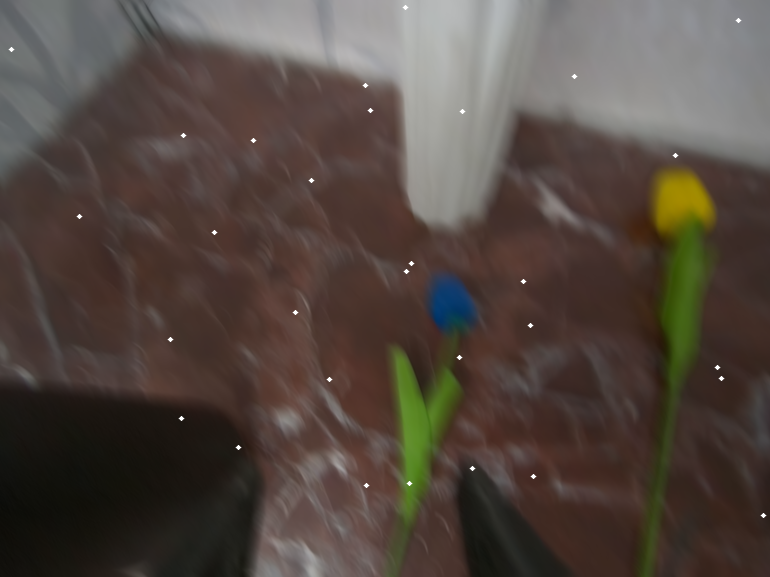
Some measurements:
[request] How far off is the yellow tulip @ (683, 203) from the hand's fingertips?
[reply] Something like 32.2 cm.
